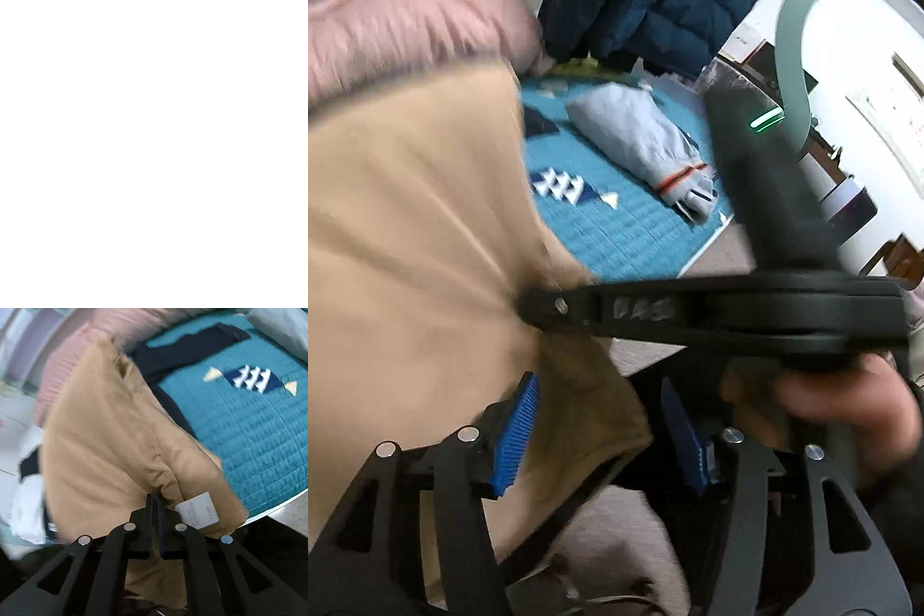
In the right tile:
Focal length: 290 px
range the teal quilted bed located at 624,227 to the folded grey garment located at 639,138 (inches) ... 6.6
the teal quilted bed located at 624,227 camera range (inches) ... 13.5
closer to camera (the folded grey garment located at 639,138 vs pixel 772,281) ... pixel 772,281
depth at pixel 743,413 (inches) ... 4.1
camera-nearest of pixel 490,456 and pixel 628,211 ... pixel 490,456
